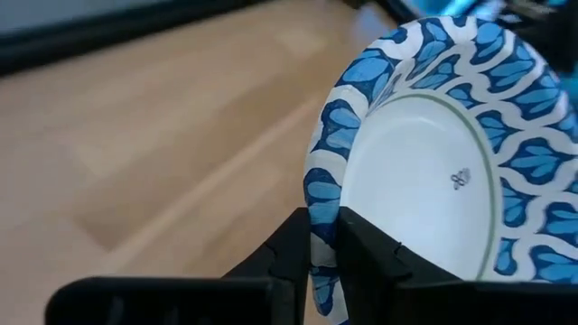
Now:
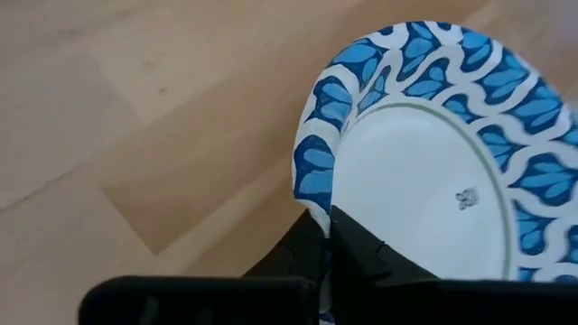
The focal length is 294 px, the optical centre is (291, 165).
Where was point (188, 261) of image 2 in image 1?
[131, 254]
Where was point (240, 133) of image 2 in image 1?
[161, 178]
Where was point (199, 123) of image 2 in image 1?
[134, 174]
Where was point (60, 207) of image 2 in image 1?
[47, 227]
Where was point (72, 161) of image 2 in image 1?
[54, 200]
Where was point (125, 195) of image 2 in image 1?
[89, 218]
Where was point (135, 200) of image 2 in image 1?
[95, 221]
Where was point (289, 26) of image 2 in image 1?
[188, 117]
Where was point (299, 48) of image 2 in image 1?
[195, 129]
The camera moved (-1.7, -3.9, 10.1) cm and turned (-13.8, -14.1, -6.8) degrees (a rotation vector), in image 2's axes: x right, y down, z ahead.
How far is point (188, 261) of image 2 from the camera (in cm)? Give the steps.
Same point in image 1: (131, 254)
Lens distortion: small
Corrected for the turn = (131, 254) rotated by (13.8, 14.1, 6.8) degrees = (215, 163)
Shift in y = 163 - 261 = -98 px
Pixels from centre = 163 - 165 = -2 px
Depth = (focal length × move down - pixels from centre × move ahead) / shift = (294 × (-3.9) - (-2) × 10.1) / (-98) = (-1146.6 - (-20.2)) / (-98) = -1126.4 / (-98) = 11.5 cm
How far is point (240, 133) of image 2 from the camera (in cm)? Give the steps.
Same point in image 1: (161, 178)
Lens distortion: small
Corrected for the turn = (161, 178) rotated by (13.8, 14.1, 6.8) degrees = (242, 97)
Shift in y = 97 - 133 = -36 px
Pixels from centre = 97 - 165 = -68 px
Depth = (focal length × move down - pixels from centre × move ahead) / shift = (294 × (-3.9) - (-68) × 10.1) / (-36) = (-1146.6 - (-686.8)) / (-36) = -459.8 / (-36) = 12.8 cm
